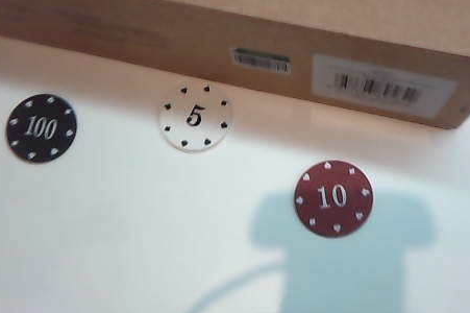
how far the black chip @ [42, 128] from the red chip @ [332, 197]
Measure in inches.
about 6.2 inches
width check, the black chip @ [42, 128] vs 4 inches: is it wider
no
Give me the width of the red chip @ [332, 197], please. Measure in inches.
about 1.6 inches
